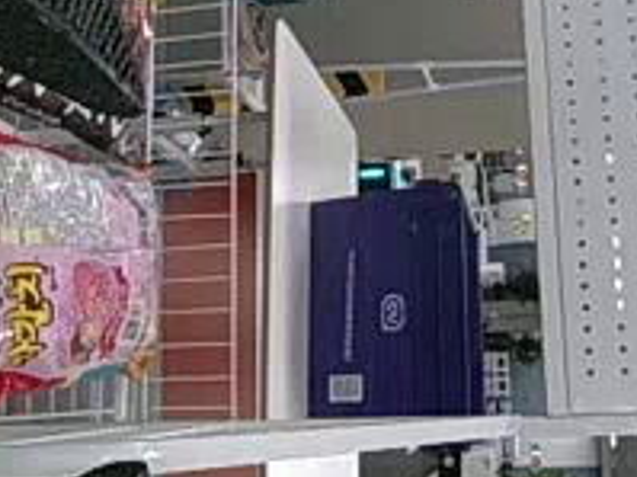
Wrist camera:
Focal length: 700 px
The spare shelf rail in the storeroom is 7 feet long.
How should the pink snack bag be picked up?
Grip it gently so that the bag doesn't burst and the contents aren't crushed.
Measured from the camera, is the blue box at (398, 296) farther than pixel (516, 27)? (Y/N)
N
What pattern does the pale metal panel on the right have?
It has rows of small dark holes running along it.
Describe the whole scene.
The view looks sideways across what seems to be a store shelf, with a pink snack package at the left beside a white wire rack. A dark blue-purple box stands next to a white panel in the middle, and a pale perforated metal panel is on the right. Blurry equipment and a yellow and black marking can be seen in the background.
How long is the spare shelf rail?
7 feet
